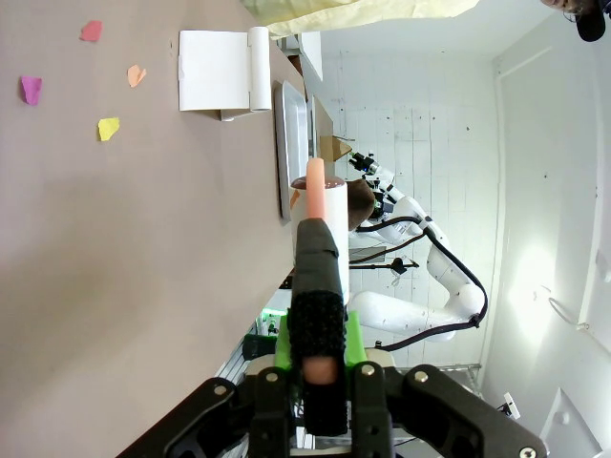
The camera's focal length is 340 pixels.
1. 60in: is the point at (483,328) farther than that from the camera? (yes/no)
yes
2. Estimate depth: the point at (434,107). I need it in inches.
145.7in
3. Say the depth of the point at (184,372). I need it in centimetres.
37.1cm
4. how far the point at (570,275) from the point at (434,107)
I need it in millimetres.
2488mm
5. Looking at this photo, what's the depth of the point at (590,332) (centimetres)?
185.4cm
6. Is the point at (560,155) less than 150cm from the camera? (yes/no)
no
